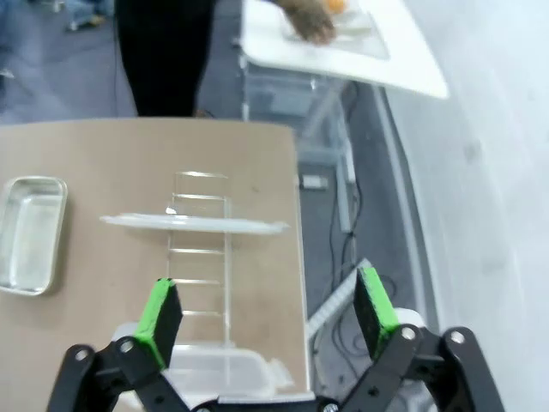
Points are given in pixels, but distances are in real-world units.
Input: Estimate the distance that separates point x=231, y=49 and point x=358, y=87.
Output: 99 centimetres
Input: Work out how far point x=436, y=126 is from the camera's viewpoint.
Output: 166 centimetres
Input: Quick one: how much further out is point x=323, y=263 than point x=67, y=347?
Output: 124 centimetres
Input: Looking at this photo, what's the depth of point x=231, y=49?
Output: 195 centimetres
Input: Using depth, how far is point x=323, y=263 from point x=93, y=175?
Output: 130 centimetres
